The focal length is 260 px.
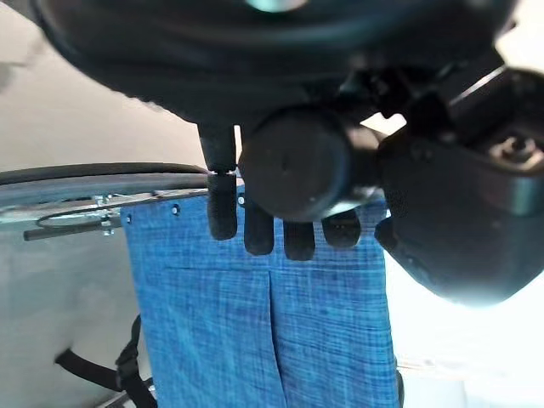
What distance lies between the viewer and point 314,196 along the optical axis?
6.3cm

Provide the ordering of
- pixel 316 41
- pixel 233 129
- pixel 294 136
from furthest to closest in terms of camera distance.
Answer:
pixel 233 129 → pixel 294 136 → pixel 316 41

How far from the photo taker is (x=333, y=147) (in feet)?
0.197

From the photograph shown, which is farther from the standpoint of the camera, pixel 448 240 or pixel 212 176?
pixel 212 176

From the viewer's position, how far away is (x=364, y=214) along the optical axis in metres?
0.147

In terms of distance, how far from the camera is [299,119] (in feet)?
0.213

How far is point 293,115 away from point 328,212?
0.026 metres

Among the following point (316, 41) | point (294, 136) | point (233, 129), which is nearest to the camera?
point (316, 41)

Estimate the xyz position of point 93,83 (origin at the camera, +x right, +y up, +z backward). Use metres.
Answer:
(-0.430, 0.294, -0.580)

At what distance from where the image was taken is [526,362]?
3.308 ft

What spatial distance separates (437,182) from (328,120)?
0.093 ft

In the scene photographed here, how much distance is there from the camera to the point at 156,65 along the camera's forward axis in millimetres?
51

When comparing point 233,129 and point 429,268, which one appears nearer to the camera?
point 429,268

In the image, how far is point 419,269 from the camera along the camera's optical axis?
6.8 centimetres

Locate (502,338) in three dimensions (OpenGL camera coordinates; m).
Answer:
(0.924, -0.529, -1.080)

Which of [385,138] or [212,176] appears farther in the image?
[212,176]

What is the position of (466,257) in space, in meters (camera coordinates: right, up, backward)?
(0.040, -0.010, -0.057)

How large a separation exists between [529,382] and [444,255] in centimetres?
145.3

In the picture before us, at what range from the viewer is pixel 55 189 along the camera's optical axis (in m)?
0.131

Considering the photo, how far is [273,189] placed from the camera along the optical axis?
7.0 cm

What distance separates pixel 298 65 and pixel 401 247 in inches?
2.09
